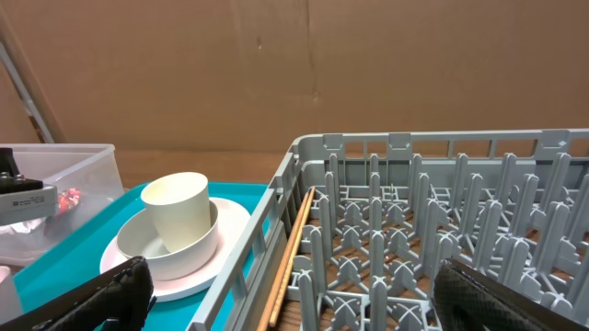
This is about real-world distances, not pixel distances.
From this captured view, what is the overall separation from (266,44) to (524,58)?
43.6 centimetres

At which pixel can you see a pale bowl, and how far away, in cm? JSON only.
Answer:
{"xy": [175, 256], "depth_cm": 31.5}

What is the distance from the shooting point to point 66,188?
16.45 inches

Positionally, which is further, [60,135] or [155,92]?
[60,135]

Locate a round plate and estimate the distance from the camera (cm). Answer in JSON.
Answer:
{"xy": [234, 221], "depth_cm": 40.1}

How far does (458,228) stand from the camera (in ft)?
1.160

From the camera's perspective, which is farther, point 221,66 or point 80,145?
point 221,66

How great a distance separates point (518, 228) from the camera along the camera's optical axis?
334 millimetres

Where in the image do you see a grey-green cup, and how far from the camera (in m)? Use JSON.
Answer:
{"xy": [177, 211], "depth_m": 0.328}

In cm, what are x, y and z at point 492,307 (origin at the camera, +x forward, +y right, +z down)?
(6.9, 4.7, 3.3)

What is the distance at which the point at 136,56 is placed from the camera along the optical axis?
0.665m

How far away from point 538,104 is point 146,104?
79.5 cm

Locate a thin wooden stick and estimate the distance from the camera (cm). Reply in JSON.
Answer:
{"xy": [294, 253], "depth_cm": 33.7}

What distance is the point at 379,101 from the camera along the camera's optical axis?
0.565m

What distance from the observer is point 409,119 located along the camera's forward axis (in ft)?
1.849

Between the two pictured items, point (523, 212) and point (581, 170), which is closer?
point (523, 212)

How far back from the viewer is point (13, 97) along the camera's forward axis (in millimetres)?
839

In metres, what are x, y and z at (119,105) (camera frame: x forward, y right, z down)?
(0.742, -0.432, -0.147)

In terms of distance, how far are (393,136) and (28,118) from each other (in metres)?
1.036

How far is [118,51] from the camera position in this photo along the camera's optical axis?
673mm

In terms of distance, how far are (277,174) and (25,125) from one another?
0.948 m
